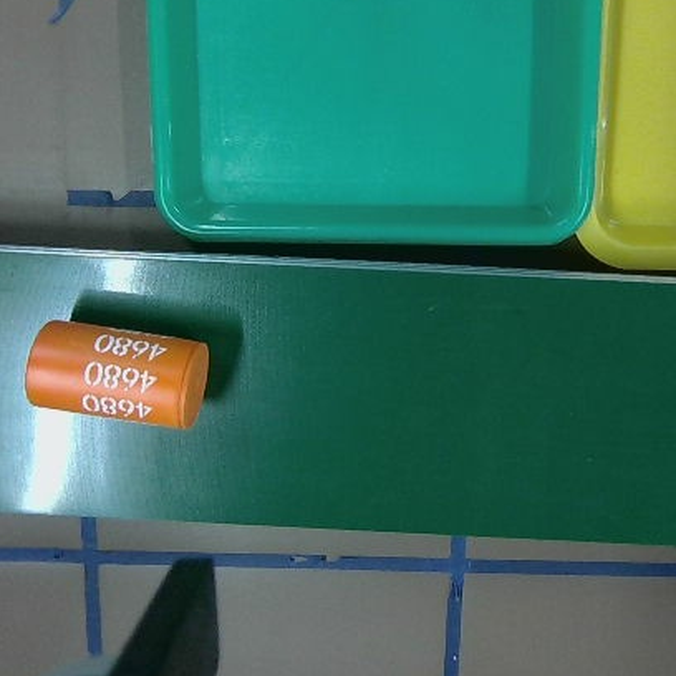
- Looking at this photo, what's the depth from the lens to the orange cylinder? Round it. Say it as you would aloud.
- thirty-nine centimetres
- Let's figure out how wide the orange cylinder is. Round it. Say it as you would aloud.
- four centimetres
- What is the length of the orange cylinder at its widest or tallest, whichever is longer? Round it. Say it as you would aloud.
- nine centimetres
